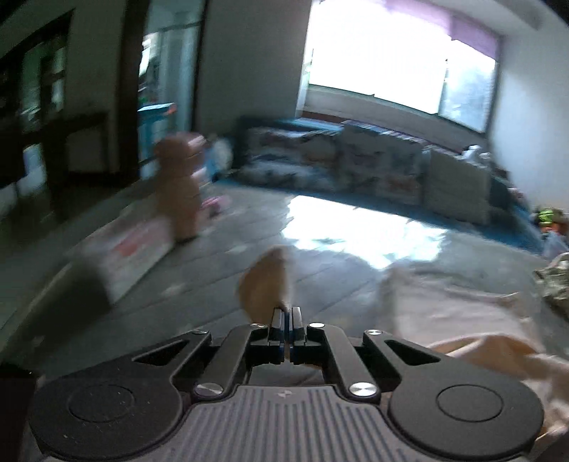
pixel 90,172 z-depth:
2.1 metres
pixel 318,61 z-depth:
2.1 metres
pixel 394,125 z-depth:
2.2 metres
